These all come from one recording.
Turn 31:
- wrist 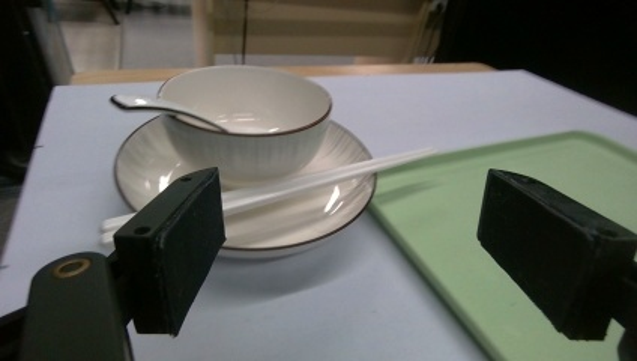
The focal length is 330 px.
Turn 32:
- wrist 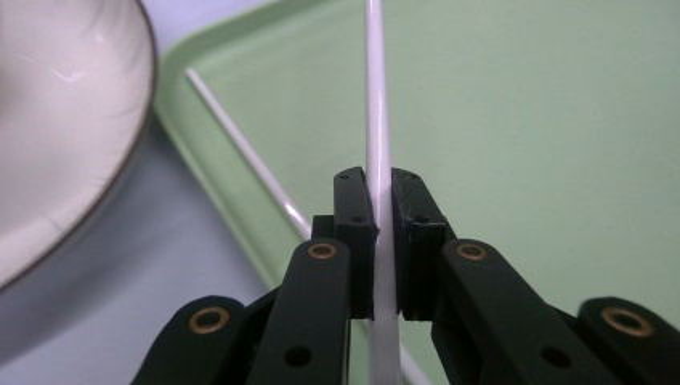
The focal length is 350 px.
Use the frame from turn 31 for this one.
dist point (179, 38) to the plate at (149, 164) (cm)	256.8
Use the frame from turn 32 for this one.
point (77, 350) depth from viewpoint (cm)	12.3
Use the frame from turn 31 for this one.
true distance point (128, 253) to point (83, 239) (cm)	18.6
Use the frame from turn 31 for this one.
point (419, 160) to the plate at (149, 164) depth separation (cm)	7.5
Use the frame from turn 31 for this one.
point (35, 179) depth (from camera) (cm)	24.7
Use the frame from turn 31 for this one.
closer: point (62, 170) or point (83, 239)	point (83, 239)
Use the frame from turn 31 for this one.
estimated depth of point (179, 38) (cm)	239.5
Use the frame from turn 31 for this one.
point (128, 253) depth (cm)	6.4
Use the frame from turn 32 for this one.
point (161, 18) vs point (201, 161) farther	point (161, 18)
